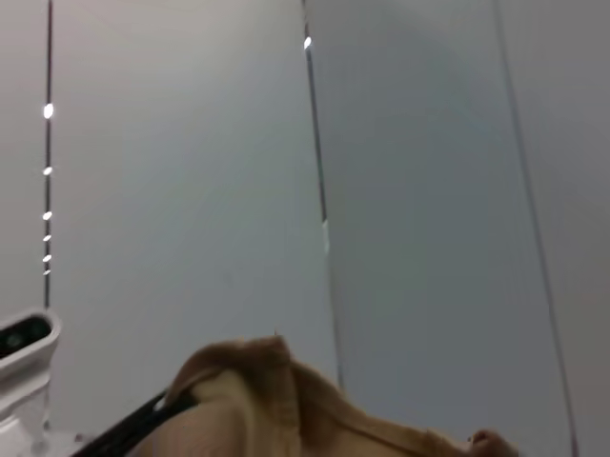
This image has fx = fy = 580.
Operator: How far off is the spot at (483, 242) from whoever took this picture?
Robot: ~0.599 metres
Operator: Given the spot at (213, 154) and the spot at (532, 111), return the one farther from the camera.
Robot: The spot at (213, 154)
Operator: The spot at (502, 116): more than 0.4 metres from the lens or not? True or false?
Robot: True
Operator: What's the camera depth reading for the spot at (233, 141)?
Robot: ~0.874 metres
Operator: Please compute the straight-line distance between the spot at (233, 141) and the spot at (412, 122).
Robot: ~0.294 metres
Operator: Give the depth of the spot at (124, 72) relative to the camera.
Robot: ~0.830 metres
